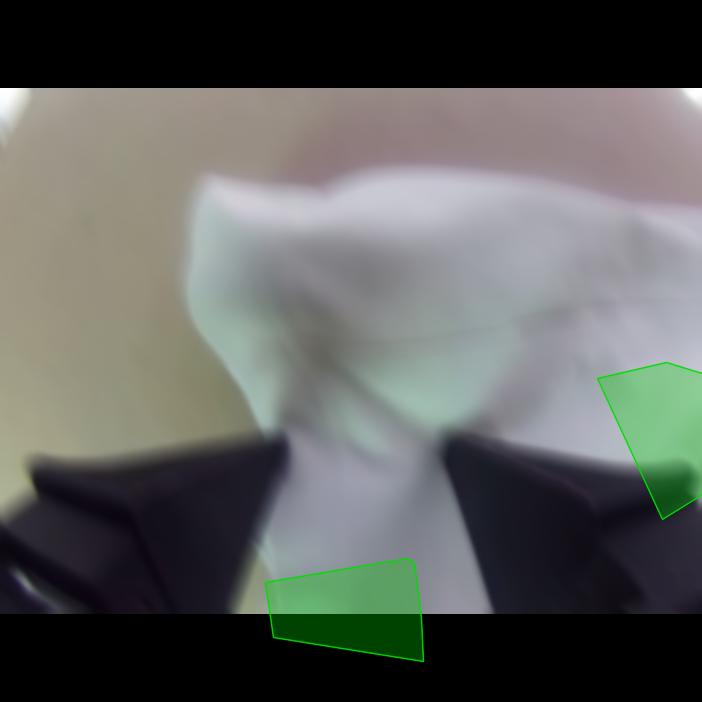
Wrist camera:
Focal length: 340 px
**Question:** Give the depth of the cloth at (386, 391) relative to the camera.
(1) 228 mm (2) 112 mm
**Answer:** 2

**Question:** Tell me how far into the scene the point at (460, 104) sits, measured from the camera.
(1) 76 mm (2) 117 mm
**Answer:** 2

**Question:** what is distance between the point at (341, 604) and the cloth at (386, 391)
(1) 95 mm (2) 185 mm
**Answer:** 1

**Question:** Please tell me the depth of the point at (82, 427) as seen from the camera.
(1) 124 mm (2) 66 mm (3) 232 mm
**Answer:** 1

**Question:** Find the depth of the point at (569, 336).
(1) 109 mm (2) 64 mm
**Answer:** 1

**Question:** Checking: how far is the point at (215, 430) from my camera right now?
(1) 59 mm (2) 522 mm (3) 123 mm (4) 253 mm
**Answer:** 3

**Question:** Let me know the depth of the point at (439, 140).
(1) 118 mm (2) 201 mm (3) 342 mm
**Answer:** 1

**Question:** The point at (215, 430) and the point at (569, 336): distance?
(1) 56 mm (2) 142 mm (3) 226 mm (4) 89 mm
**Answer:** 2

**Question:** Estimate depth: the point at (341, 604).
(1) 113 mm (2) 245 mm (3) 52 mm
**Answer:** 1

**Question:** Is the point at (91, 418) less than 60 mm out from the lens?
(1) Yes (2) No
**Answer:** 2

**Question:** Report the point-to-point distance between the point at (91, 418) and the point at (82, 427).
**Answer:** 10 mm

